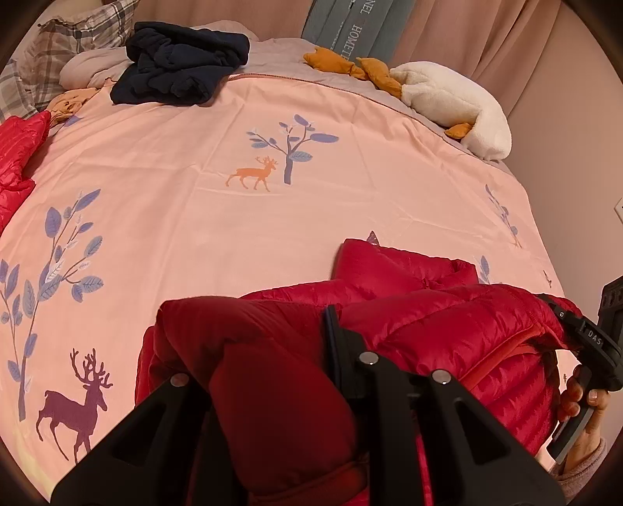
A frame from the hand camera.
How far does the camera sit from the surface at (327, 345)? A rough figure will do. 8 cm
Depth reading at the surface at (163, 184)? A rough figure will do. 24 cm
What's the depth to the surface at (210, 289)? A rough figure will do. 19 cm
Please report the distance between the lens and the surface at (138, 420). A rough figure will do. 4 cm
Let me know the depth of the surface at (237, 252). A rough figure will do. 22 cm
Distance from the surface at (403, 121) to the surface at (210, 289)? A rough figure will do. 54 cm
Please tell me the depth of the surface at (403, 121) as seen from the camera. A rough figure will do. 47 cm
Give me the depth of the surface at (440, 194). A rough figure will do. 42 cm
